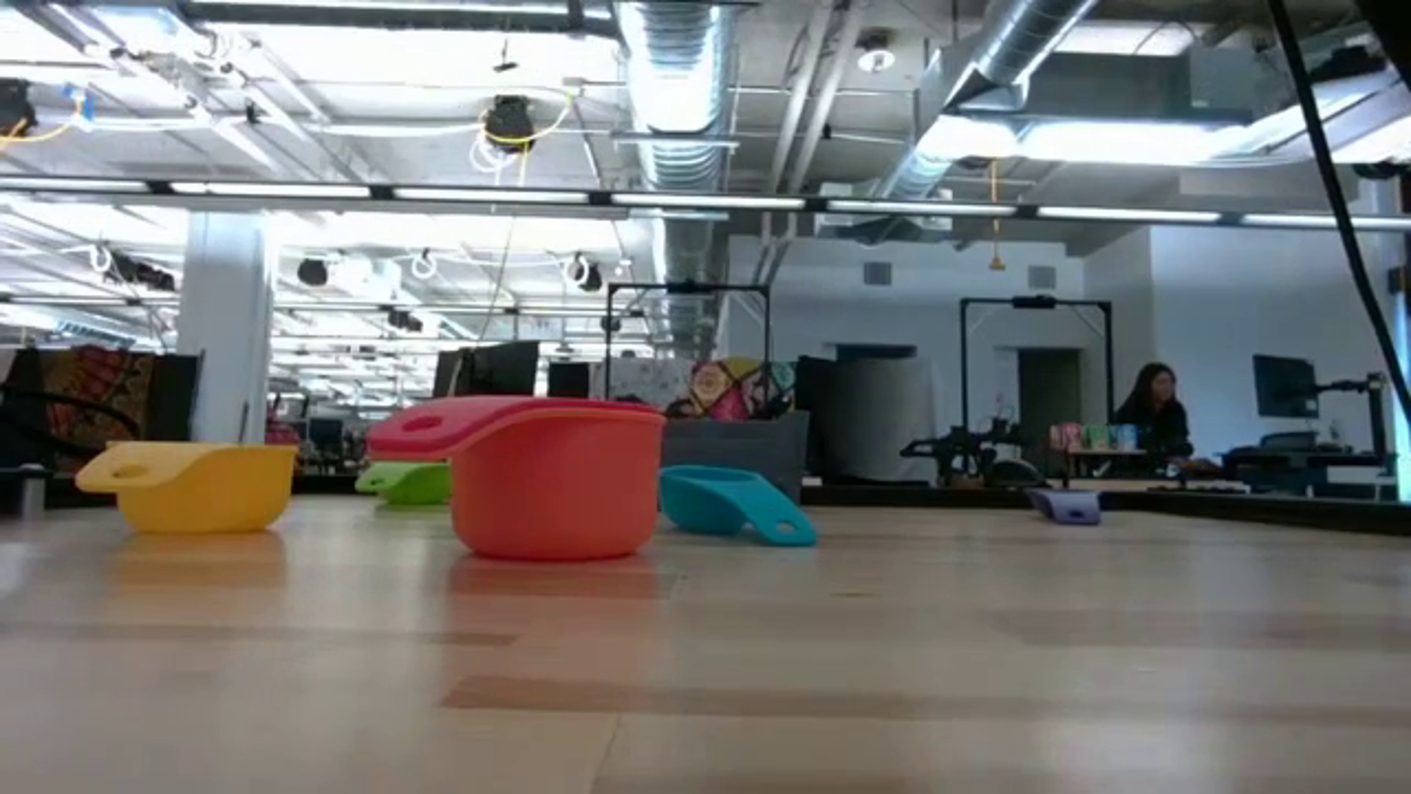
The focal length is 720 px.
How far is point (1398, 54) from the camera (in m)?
0.332
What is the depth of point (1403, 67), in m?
0.334
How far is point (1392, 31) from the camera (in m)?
0.327
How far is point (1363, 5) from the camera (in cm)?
32.7
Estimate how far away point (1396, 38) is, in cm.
32.8
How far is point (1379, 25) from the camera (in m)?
0.329
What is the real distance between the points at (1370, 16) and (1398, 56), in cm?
2.4
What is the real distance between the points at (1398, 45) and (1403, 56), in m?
0.006
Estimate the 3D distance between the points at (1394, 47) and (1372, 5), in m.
0.023
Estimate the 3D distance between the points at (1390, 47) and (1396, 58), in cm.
0.6
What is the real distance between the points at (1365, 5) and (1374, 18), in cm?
0.8
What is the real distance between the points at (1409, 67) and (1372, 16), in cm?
3.0
